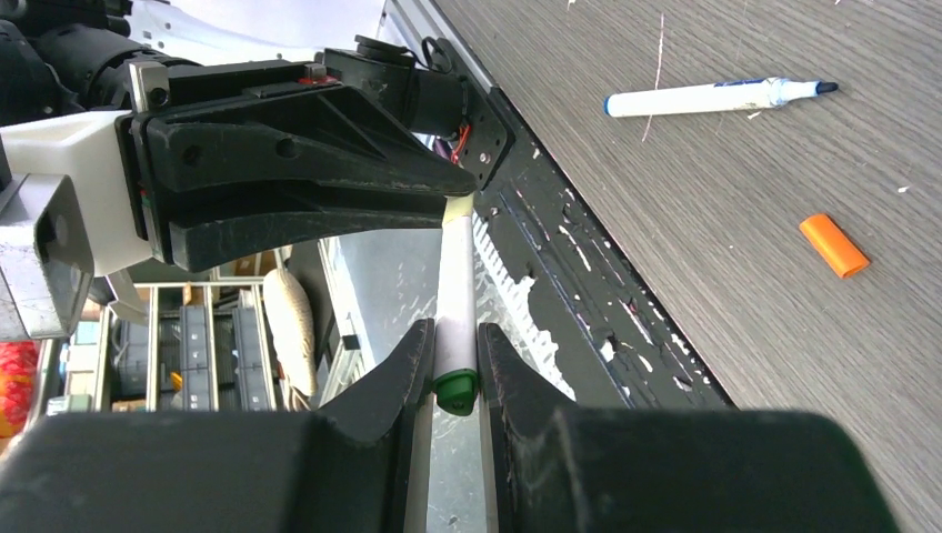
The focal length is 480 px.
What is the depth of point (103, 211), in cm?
17.1
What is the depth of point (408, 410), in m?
0.08
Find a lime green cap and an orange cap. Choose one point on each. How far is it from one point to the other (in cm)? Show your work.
Lime green cap: pixel (456, 385), depth ≈ 11.6 cm
Orange cap: pixel (845, 258), depth ≈ 21.4 cm
Offset across the image ≈ 17.7 cm
Depth offset = 21.4 - 11.6 = 9.8 cm
Straight-line distance = √(offset across the image² + depth offset²) = √(17.7² + 9.8²) = 20.2 cm
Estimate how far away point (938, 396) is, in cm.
19.5
